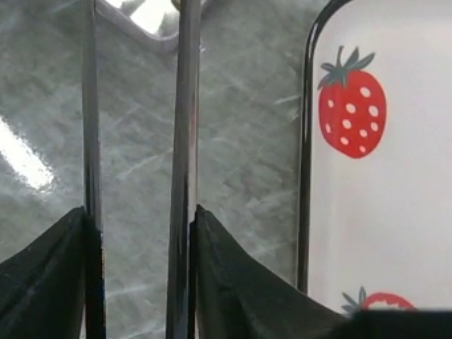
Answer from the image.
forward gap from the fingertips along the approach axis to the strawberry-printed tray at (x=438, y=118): 13.4 centimetres.
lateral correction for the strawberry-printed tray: Right 16.9 centimetres.
